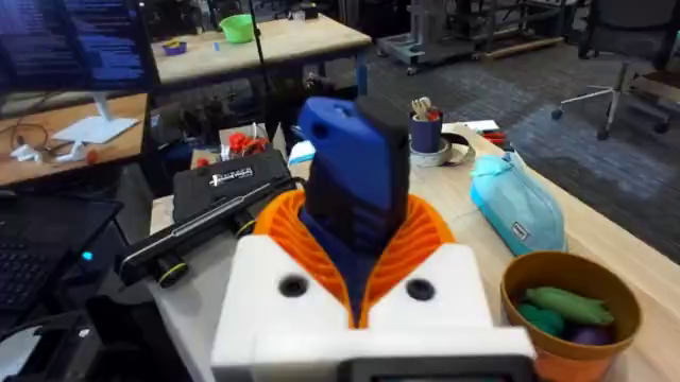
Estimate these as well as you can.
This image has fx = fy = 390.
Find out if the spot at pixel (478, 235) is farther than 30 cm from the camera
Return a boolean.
True

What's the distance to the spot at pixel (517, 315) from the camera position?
40.7 cm.

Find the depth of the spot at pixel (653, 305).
52.6 cm.

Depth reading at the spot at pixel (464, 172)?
84.7 cm.

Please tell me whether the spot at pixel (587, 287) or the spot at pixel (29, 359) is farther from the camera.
The spot at pixel (587, 287).

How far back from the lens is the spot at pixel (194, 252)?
30.8 cm.

